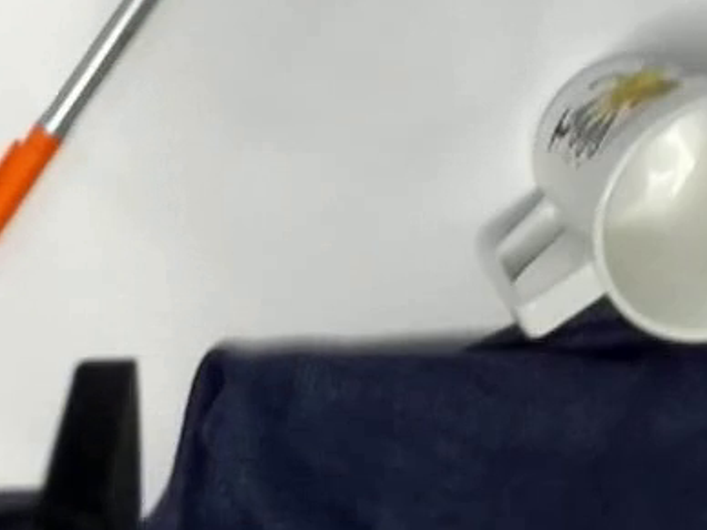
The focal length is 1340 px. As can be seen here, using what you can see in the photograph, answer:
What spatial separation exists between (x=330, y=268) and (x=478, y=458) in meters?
0.101

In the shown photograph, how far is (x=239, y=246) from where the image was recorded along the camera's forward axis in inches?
21.38

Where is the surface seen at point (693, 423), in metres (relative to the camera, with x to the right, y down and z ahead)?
(0.140, 0.066, 0.572)

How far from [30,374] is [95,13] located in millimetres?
157

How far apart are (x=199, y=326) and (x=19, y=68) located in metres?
0.133

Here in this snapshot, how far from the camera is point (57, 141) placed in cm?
49.2

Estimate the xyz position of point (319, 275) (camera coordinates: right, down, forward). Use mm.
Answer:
(-15, 5, 556)

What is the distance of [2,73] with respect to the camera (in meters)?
0.486

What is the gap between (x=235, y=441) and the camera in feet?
1.775

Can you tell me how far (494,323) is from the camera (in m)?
0.583

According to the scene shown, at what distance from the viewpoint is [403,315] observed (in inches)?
22.51

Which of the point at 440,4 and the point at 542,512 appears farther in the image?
the point at 542,512

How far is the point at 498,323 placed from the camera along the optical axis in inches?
22.97

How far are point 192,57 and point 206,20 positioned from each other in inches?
0.59

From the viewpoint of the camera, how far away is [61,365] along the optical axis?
0.548 m

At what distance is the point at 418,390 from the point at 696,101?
164 millimetres

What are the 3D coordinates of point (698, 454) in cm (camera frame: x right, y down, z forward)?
(14.5, 8.0, 58.2)

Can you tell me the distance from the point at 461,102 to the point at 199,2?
114mm

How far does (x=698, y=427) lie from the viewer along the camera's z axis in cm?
57.3
